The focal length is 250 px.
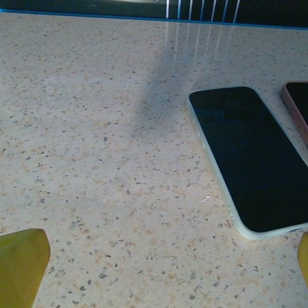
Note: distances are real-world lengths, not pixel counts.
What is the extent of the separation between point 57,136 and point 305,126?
22.0 cm

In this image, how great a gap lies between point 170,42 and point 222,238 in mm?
268

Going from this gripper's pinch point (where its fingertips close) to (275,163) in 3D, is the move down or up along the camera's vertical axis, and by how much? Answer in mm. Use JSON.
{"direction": "up", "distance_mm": 26}

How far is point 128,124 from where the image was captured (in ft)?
0.755

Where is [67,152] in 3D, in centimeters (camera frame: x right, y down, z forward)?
(-7.1, -0.1, 20.9)

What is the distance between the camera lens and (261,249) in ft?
0.517

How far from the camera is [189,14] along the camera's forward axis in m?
0.400

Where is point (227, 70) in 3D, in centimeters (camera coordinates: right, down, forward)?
(8.7, -9.9, 29.1)

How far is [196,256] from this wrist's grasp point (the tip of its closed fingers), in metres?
0.072

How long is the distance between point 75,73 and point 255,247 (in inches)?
9.77

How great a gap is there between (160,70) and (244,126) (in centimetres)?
12.6

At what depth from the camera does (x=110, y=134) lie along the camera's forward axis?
22.2cm

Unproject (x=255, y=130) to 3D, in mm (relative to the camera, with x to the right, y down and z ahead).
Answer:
(87, -20, 211)

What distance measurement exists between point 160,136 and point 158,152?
19mm

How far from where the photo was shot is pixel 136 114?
0.239m

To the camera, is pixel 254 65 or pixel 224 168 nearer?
pixel 224 168

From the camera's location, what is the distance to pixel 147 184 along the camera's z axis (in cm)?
19.0

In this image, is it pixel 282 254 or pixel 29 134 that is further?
pixel 29 134

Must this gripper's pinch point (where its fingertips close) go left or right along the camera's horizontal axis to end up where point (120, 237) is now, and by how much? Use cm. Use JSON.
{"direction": "left", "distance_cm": 2.8}

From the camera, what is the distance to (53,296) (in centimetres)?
14.2

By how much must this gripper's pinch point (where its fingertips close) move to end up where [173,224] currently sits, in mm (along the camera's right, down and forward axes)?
(6, 14, 76)

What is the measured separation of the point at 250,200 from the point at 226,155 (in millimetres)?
42

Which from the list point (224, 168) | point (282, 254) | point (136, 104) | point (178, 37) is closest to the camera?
point (282, 254)

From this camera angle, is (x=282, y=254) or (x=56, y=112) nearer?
(x=282, y=254)

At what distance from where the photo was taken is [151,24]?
369 mm

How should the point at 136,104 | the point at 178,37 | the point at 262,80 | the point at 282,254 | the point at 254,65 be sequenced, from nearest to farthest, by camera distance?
the point at 282,254
the point at 136,104
the point at 262,80
the point at 254,65
the point at 178,37

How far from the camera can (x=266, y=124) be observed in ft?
0.707
